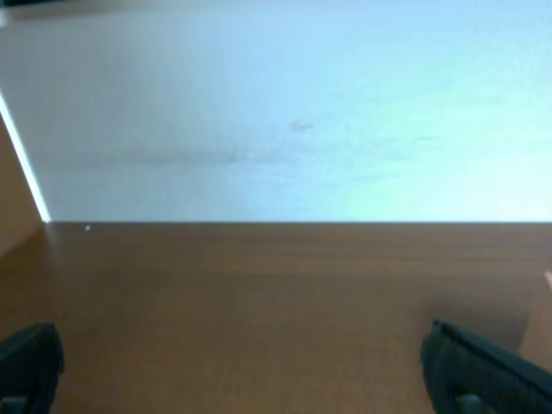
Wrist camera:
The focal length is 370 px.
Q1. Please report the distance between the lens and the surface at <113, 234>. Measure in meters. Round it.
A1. 0.66

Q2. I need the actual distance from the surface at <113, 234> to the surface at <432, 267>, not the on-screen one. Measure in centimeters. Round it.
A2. 53

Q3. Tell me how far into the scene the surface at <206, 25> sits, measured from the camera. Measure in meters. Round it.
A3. 0.54

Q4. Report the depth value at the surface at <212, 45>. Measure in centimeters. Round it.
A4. 55

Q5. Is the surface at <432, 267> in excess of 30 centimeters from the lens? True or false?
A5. true

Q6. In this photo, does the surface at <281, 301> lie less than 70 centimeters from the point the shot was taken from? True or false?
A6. true

